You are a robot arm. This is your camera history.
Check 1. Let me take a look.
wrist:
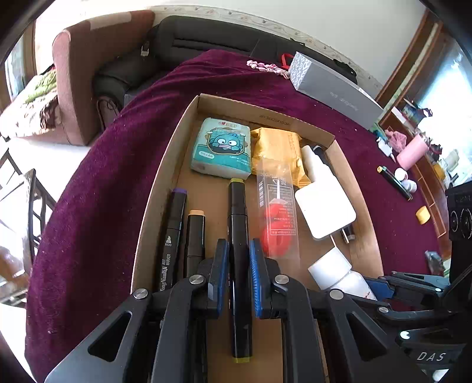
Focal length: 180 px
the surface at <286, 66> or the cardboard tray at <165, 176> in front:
The cardboard tray at <165, 176>
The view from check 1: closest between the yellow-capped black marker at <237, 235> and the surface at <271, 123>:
The yellow-capped black marker at <237, 235>
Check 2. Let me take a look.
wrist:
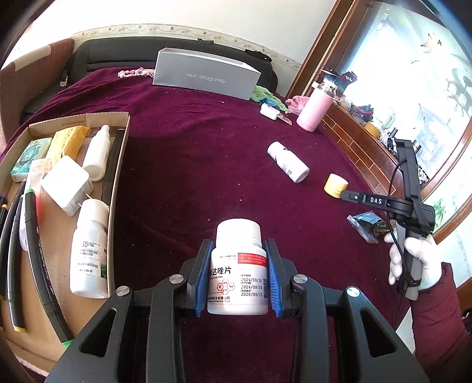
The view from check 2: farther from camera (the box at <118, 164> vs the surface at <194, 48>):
The surface at <194, 48>
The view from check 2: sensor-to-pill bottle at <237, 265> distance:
85 mm
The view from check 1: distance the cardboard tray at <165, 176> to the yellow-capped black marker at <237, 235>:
67 mm
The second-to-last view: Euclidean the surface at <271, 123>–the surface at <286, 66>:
1173 mm
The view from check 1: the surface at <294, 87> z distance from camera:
402 mm
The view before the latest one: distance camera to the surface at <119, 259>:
104 mm
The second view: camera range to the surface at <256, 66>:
1221 mm
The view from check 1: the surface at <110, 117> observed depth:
882 mm
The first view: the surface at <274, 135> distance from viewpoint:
186 mm
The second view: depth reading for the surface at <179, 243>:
158 mm
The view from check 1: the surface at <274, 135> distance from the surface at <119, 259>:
187 mm
